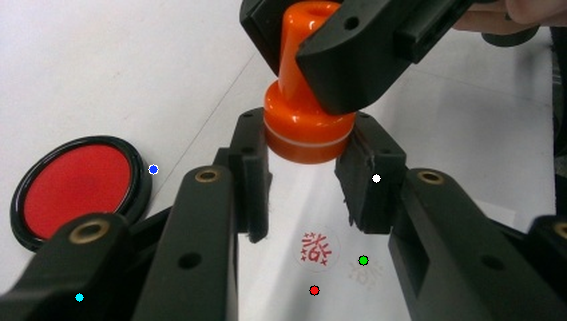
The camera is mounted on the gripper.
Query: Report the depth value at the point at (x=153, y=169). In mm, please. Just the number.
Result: 173
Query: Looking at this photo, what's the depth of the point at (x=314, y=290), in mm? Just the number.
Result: 135
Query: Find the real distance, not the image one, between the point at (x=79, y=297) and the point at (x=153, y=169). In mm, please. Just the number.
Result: 140
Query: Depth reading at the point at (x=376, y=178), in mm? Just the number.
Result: 73
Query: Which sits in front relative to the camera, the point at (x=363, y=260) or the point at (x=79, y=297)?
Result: point at (x=79, y=297)
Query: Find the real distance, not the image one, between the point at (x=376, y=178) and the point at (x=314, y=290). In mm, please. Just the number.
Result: 84
